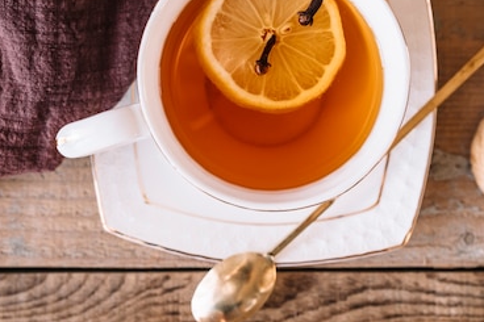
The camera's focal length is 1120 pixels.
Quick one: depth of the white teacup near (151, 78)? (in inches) 14.4 in, roughly.
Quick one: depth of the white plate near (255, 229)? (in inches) 15.8 in, roughly.
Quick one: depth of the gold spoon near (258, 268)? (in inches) 15.6 in, roughly.
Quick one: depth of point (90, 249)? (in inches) 16.9 in, roughly.
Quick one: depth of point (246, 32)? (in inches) 15.0 in, roughly.
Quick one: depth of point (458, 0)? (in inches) 16.8 in, roughly.
